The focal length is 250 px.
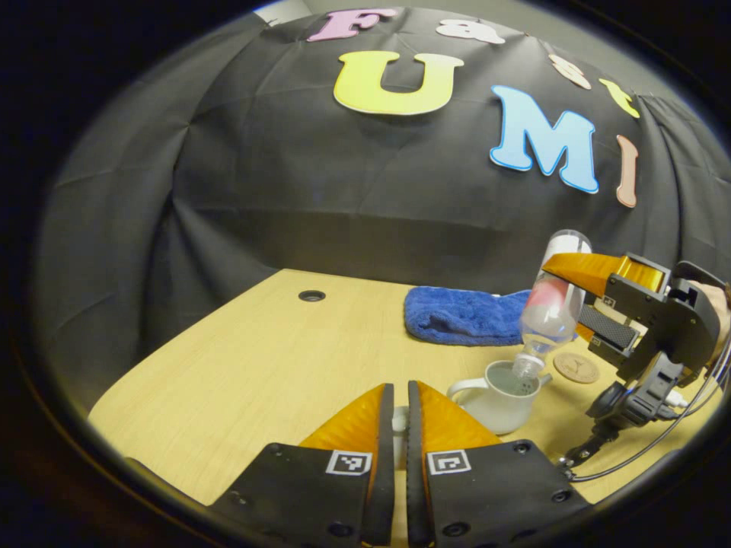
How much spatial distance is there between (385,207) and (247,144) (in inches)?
17.04

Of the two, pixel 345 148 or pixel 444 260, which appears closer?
pixel 345 148

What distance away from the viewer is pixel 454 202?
1.764 ft

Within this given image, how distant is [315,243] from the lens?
619mm

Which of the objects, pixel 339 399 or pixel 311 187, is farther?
pixel 311 187

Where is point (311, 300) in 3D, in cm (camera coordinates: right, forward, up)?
(-11.4, 50.4, -6.2)

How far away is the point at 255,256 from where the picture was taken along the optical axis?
64.4cm

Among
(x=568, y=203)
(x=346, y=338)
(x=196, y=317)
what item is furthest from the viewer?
(x=196, y=317)

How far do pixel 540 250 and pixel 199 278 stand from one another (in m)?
1.02

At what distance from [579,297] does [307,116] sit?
2.225 feet

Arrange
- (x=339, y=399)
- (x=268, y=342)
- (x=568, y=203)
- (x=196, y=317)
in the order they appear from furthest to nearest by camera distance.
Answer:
(x=196, y=317), (x=568, y=203), (x=268, y=342), (x=339, y=399)

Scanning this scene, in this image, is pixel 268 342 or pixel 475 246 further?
pixel 475 246

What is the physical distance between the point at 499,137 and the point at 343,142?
39.8 cm

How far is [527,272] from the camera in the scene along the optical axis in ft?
1.87

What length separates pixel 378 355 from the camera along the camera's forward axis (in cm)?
32.9

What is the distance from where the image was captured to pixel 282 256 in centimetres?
64.6

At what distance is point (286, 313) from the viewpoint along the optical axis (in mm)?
435

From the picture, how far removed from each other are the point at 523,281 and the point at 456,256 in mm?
225

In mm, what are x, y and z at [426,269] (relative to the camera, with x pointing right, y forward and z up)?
(157, 611, 15)

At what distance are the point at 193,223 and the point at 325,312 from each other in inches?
20.60

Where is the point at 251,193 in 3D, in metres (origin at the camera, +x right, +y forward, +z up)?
(-0.306, 0.564, 0.239)

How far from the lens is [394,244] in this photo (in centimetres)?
59.5

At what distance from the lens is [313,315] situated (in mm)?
441
